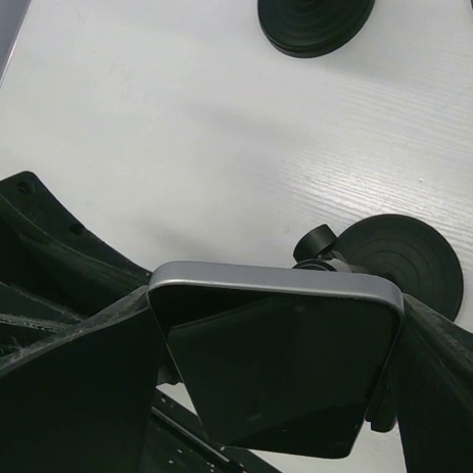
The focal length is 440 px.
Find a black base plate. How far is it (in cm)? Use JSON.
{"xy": [388, 244], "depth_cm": 35.5}
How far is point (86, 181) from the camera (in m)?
0.498
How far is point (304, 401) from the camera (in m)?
0.144
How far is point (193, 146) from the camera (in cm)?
44.8
